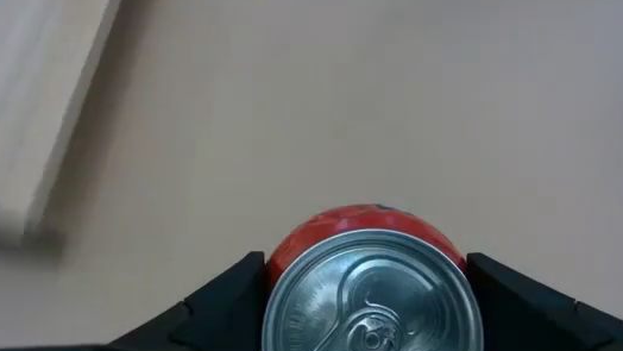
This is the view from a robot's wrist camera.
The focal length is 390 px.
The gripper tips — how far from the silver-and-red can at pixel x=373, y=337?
roughly 0.019m
